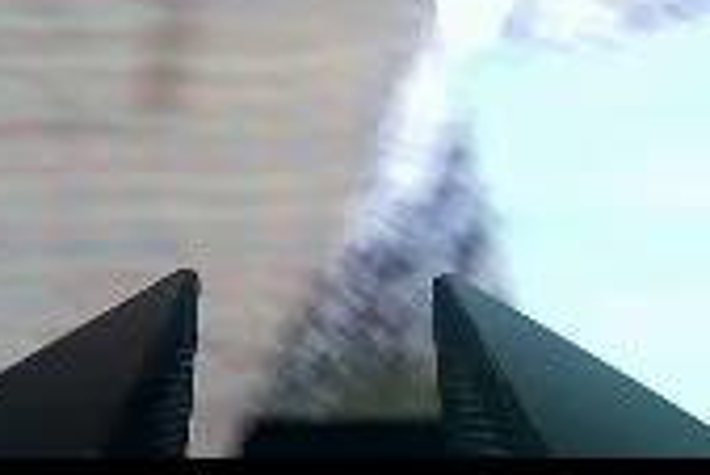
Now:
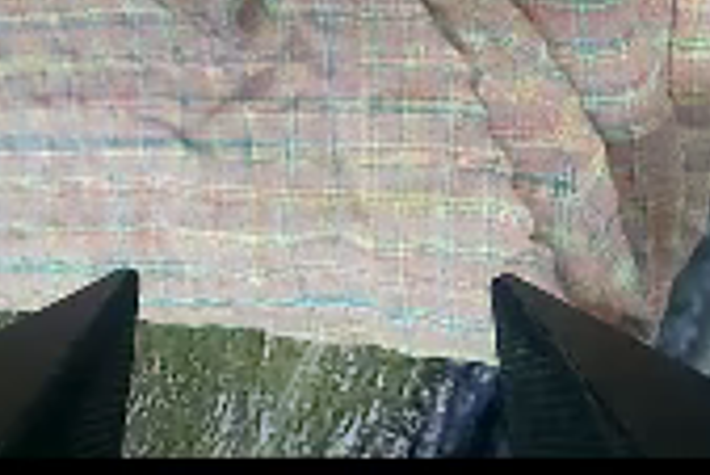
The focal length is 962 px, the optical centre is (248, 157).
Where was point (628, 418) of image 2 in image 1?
on the gripper
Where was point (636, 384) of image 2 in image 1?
on the gripper
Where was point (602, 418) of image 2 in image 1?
on the gripper
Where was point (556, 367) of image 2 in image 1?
on the gripper
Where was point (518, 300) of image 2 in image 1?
on the gripper
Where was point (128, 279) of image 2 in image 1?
on the gripper
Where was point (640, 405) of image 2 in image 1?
on the gripper
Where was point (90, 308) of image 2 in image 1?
on the gripper
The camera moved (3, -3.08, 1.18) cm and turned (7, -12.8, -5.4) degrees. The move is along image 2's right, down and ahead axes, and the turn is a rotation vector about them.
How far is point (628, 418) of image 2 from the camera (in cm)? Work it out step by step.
Same point in image 1: it moves with the camera, so can't triangulate
Estimated depth ≈ 11.7 cm
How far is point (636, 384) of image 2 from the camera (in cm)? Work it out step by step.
Same point in image 1: it moves with the camera, so can't triangulate
Estimated depth ≈ 12.1 cm
